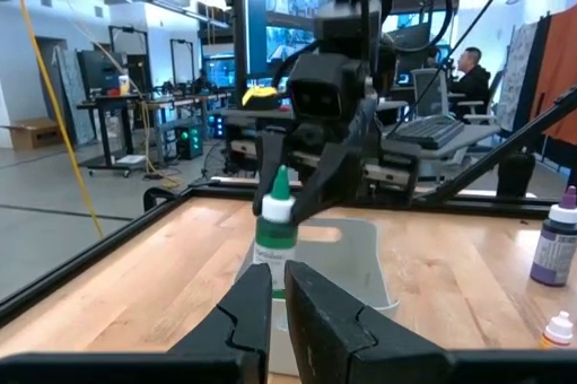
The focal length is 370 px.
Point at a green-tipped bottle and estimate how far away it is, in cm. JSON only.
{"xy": [276, 235], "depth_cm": 28.4}
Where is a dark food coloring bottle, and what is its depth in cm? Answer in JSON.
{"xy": [561, 227], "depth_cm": 41.7}
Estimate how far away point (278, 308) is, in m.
0.301
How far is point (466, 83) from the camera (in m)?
3.481
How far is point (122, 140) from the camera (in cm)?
506.3
